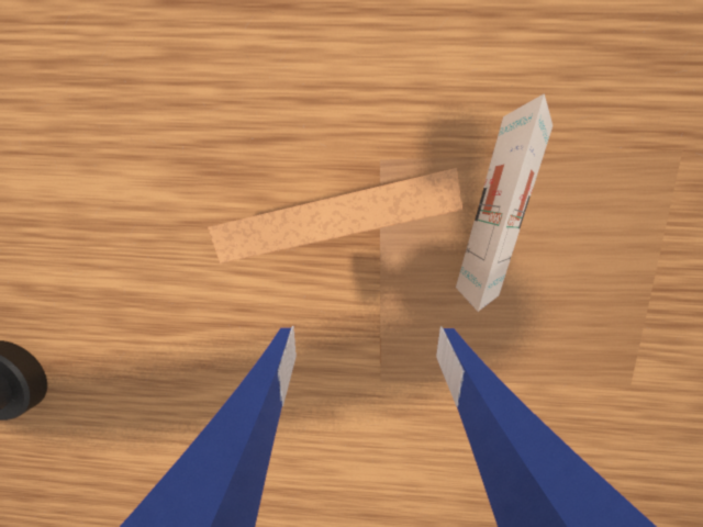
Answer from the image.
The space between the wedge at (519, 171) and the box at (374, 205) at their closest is 3.7 centimetres.
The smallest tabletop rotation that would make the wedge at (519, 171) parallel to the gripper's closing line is 80 deg.
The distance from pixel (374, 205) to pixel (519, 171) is 10.4 centimetres.
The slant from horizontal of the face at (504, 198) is 90 deg.
